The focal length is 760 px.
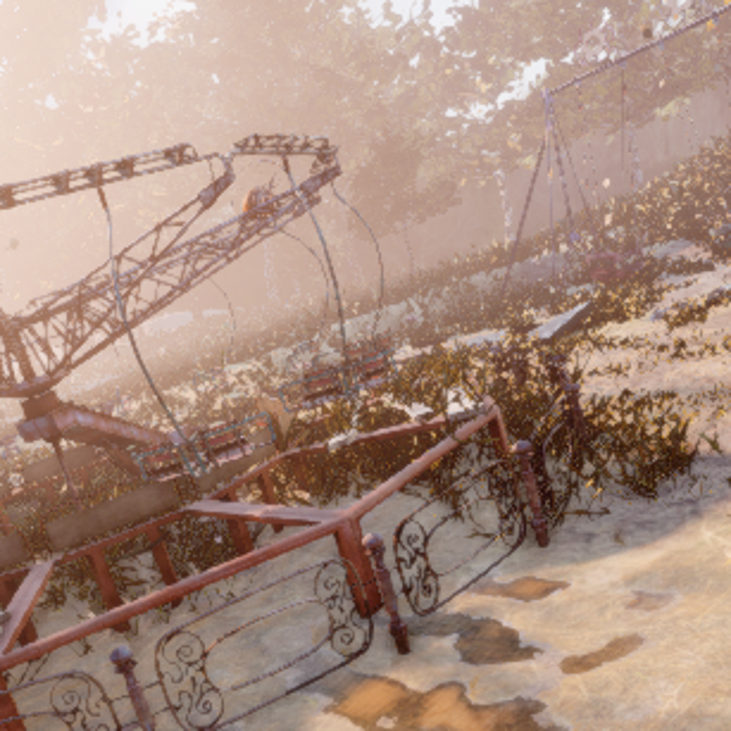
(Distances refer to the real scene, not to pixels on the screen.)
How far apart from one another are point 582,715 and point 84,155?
251 feet

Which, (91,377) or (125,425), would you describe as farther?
(91,377)

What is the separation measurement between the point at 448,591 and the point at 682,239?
88.7 ft

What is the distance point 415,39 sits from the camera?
66.3m

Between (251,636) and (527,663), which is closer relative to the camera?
(527,663)

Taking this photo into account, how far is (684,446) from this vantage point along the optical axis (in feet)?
26.2

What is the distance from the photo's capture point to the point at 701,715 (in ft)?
13.5

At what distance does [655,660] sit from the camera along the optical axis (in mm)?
4761

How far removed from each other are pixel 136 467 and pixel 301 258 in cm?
6495

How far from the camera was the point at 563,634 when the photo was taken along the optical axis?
5429 mm

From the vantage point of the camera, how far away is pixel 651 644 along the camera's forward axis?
5.01 metres

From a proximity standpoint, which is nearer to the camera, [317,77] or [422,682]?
[422,682]

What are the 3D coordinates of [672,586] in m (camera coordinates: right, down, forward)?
(2.14, 1.63, 5.71)

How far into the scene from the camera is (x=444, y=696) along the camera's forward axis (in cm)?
495

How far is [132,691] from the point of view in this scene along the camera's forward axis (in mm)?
4492

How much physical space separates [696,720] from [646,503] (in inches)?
127

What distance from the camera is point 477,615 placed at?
19.7 ft

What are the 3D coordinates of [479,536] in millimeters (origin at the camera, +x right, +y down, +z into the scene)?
(1087, 1721, 7594)

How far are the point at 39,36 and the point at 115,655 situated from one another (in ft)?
250

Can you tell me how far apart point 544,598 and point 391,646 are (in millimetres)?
1235

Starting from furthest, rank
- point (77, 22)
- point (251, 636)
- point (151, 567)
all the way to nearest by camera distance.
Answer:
point (77, 22), point (151, 567), point (251, 636)

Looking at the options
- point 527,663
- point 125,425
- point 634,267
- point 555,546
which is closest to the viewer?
point 527,663

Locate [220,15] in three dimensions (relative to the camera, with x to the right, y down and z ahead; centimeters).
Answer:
(-1505, -3314, 8183)
